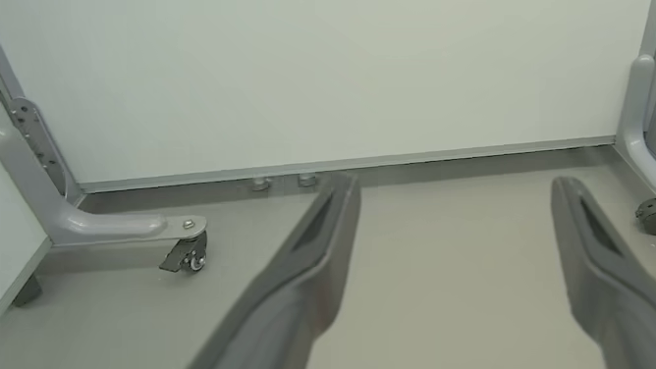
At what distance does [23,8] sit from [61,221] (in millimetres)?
289

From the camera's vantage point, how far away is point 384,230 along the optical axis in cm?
80.4

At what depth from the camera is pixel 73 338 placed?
0.741m

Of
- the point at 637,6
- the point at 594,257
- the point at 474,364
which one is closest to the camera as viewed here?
the point at 594,257

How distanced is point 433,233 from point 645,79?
1.473ft

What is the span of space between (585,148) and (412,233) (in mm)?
423

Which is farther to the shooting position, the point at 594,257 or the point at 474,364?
the point at 474,364

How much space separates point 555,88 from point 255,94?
0.487 metres

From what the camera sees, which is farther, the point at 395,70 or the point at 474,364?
the point at 395,70

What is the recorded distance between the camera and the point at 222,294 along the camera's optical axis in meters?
0.753

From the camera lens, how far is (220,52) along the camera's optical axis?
73.7 cm

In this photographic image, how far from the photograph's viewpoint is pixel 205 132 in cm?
81.9

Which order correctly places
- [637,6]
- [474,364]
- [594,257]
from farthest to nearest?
[637,6] > [474,364] > [594,257]

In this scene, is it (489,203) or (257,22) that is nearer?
(257,22)

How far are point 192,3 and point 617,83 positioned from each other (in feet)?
2.215

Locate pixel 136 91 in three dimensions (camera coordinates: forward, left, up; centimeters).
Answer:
(78.1, 27.5, 13.8)

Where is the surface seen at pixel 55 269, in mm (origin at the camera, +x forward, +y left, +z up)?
(851, 413, -130)

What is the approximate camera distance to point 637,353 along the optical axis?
0.203 ft

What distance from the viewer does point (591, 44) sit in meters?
0.698

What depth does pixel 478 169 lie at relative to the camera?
895 millimetres

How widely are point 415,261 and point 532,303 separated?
0.186m

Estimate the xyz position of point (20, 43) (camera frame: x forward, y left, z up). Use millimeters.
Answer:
(741, 413, 193)

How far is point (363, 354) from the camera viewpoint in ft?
2.069
